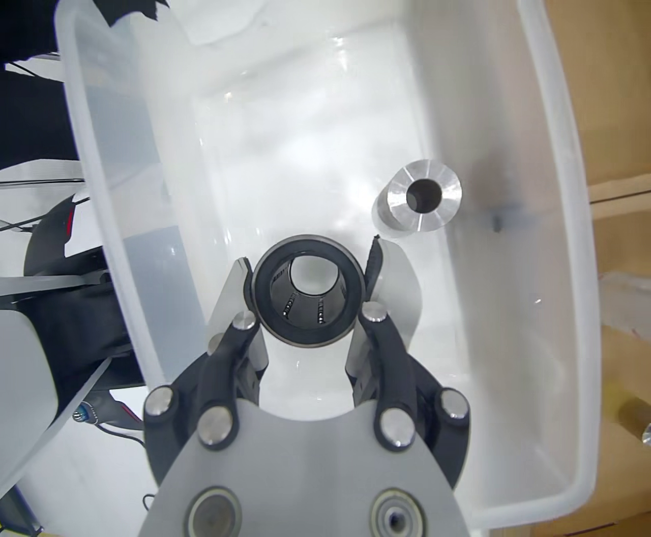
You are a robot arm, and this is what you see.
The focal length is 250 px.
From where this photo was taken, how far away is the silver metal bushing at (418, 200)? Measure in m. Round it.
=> 0.13m
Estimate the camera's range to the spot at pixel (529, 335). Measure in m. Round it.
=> 0.11m
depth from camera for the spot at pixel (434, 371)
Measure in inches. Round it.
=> 7in
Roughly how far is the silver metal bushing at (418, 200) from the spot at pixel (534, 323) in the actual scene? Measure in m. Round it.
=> 0.08m
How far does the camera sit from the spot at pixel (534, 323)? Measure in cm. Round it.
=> 11cm
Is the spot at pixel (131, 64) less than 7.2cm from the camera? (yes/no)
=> No
